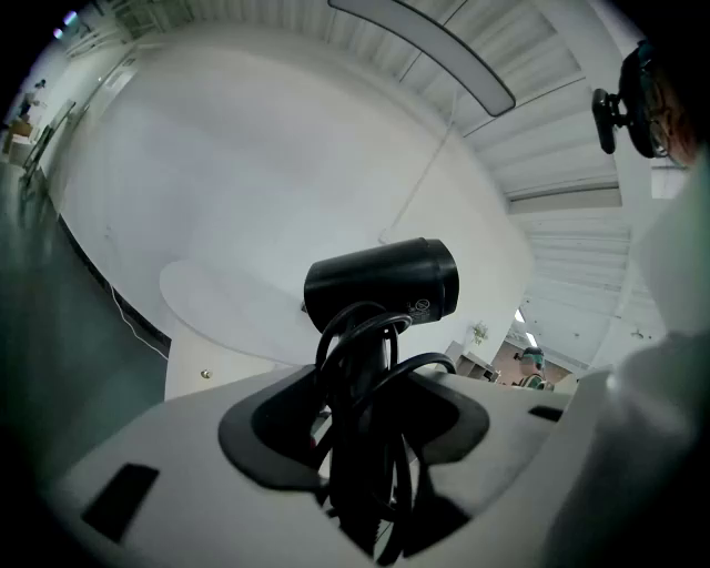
> camera to the hair dryer @ (383, 281) distance pls
Give it in centimeters. Tell me briefly.
Roughly 12.5 centimeters from the viewpoint.
> camera to point (444, 384) distance pls
Give it in centimeters. Tell me briefly.
Roughly 7.2 centimeters from the viewpoint.
> camera to point (405, 281) distance pls
Give it in centimeters. Tell me briefly.
Roughly 12.2 centimeters from the viewpoint.
> camera to point (492, 352) distance pls
Give it in centimeters. Tell me briefly.
Roughly 158.1 centimeters from the viewpoint.
> camera to point (250, 263) distance pls
Give it in centimeters. Tell me briefly.
Roughly 80.1 centimeters from the viewpoint.
> camera to point (504, 288) distance pls
Give it in centimeters. Tell me briefly.
Roughly 144.5 centimeters from the viewpoint.
> How far is point (468, 287) from where the picture was taken? Give it in centimeters. Tell me briefly.
126.2 centimeters or so.
